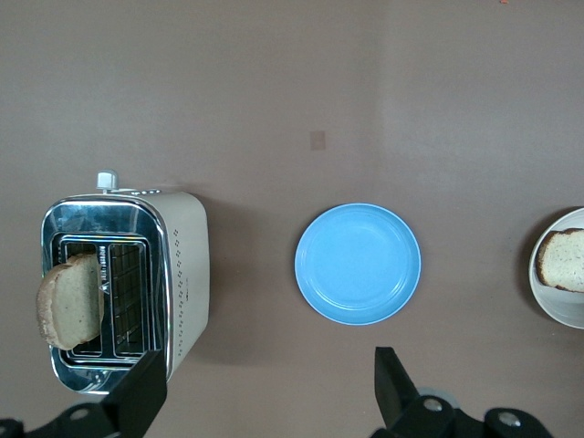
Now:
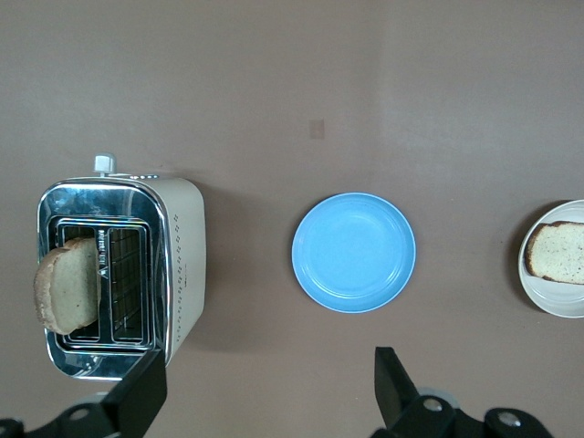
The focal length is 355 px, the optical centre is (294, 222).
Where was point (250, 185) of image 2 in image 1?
[252, 198]
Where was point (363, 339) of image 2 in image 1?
[370, 352]
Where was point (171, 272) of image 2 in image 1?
[171, 286]
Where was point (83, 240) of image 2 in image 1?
[86, 256]
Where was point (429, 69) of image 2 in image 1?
[430, 77]
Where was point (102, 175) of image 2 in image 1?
[104, 192]
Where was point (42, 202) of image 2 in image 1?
[46, 219]
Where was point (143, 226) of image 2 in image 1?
[143, 242]
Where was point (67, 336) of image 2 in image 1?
[71, 351]
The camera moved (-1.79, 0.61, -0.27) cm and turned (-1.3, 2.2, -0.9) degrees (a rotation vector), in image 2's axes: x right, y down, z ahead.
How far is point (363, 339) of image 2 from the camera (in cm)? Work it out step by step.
Same point in image 1: (370, 352)
Lens distortion: small
With the camera's turn undone = (370, 352) rotated by (1.3, -2.2, 0.9) degrees = (353, 343)
Shift in x = 353 − 363 = -10 px
Pixels from centre = 353 − 294 = 59 px
Depth = (focal length × move right − pixels from centre × move ahead) ÷ shift = (355 × (-1.79) − 59 × (-0.27)) ÷ (-10) = (-635.45 − (-15.93)) ÷ (-10) = -619.52 ÷ (-10) = 62.0 cm
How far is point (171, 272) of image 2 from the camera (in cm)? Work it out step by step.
Same point in image 1: (171, 286)
Lens distortion: small
With the camera's turn undone = (171, 286) rotated by (1.3, -2.2, 0.9) degrees = (155, 277)
Shift in x = 155 − 171 = -16 px
Pixels from centre = 155 − 294 = -139 px
Depth = (focal length × move right − pixels from centre × move ahead) ÷ shift = (355 × (-1.79) − (-139) × (-0.27)) ÷ (-16) = (-635.45 − 37.53) ÷ (-16) = -672.98 ÷ (-16) = 42.1 cm
